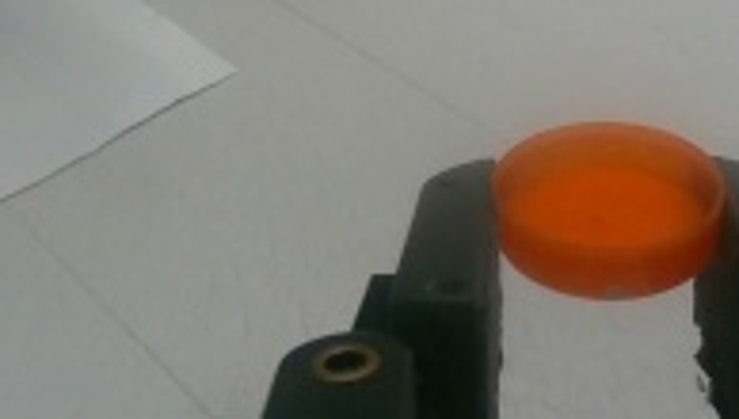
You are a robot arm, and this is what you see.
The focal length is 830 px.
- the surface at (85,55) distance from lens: 9.5 inches
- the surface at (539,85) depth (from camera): 8.5 inches
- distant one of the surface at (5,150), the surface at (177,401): the surface at (5,150)
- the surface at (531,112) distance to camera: 8.2 inches
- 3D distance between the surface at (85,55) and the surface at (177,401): 4.5 inches
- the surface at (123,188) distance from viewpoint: 8.1 inches
